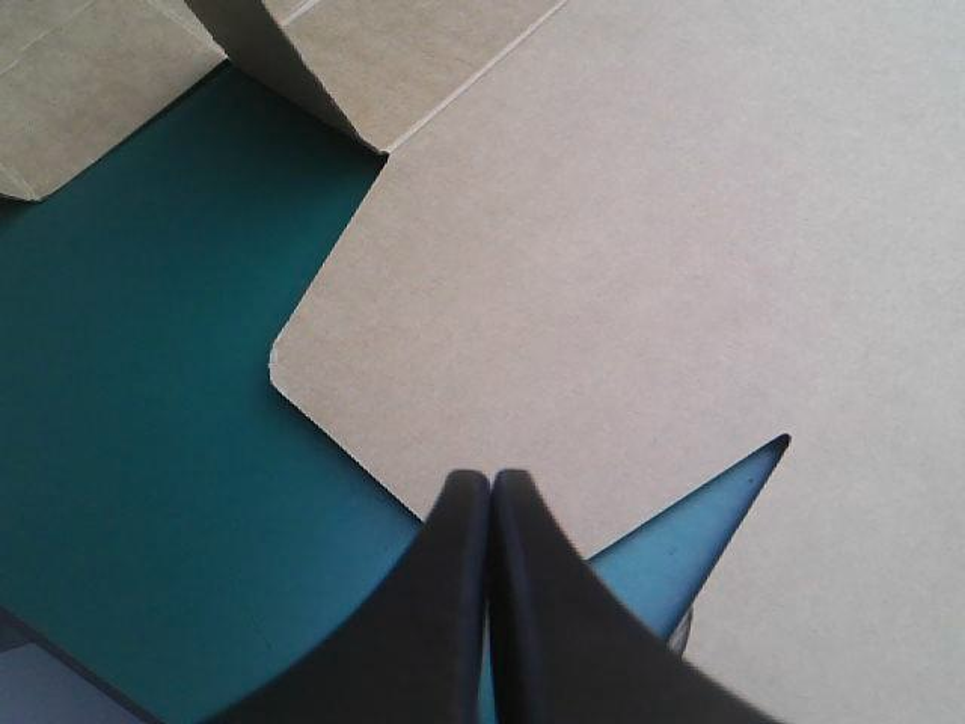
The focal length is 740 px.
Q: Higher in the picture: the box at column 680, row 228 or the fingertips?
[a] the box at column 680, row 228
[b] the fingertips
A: a
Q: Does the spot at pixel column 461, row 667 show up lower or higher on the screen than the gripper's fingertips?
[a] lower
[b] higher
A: a
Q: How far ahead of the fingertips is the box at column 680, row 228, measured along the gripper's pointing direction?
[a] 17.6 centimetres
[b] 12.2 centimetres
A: a
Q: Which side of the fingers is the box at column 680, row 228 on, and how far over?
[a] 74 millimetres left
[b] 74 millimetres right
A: b
